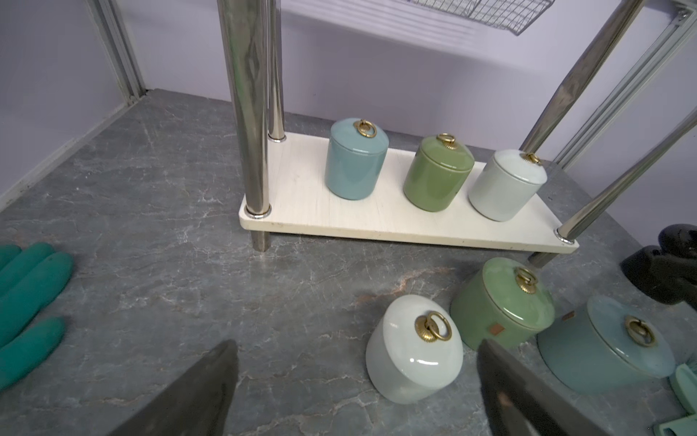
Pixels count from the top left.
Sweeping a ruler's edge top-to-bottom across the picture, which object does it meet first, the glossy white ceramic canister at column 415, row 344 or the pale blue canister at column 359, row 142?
the pale blue canister
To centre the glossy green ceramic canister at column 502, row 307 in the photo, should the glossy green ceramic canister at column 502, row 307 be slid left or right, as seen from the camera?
left
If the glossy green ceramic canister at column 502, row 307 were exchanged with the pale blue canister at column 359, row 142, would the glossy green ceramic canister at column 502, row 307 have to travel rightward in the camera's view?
no
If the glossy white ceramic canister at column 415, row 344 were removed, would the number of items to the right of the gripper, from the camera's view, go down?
yes
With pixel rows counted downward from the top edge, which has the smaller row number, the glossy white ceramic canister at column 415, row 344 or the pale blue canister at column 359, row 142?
the pale blue canister
